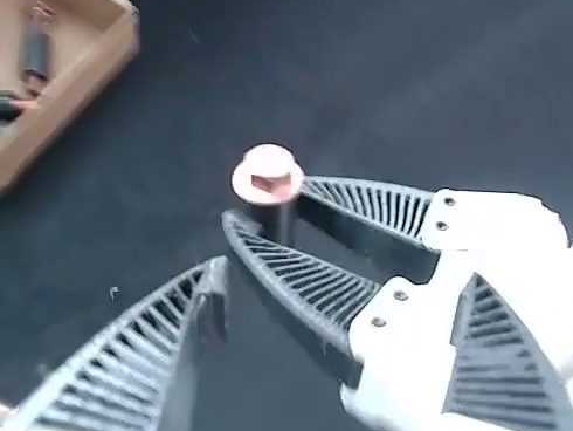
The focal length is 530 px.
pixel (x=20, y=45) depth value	36.9 cm
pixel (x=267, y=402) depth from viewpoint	30.8 cm
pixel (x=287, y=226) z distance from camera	17.3 cm
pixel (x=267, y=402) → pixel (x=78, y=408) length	23.9 cm
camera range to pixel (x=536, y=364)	9.2 cm
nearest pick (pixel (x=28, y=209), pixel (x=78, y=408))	pixel (x=78, y=408)
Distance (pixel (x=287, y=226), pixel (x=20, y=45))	29.8 cm
